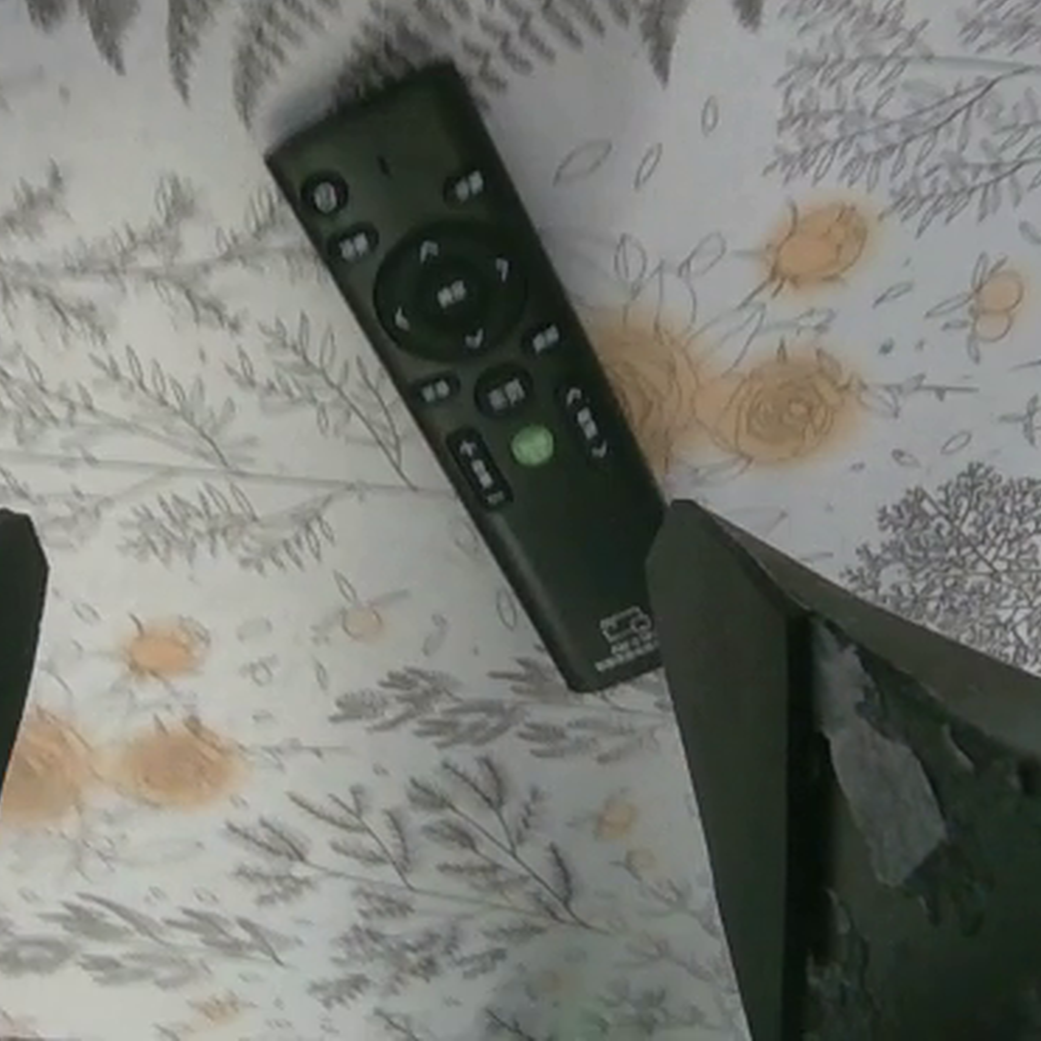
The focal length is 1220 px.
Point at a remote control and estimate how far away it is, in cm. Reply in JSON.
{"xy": [394, 178], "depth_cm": 22.6}
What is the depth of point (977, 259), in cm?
25.9
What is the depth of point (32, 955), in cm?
33.8
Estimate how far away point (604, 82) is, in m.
0.235
